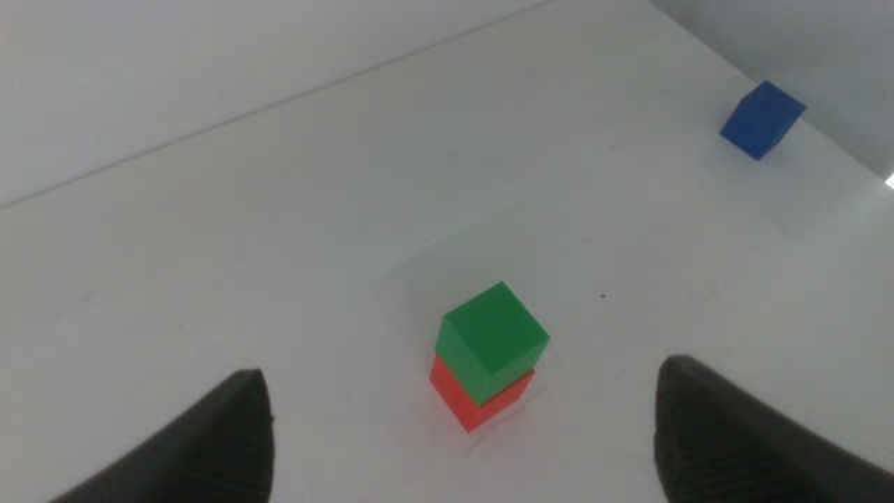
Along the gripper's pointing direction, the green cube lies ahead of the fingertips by 0.254 m.
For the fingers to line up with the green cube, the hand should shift 0.025 m right.
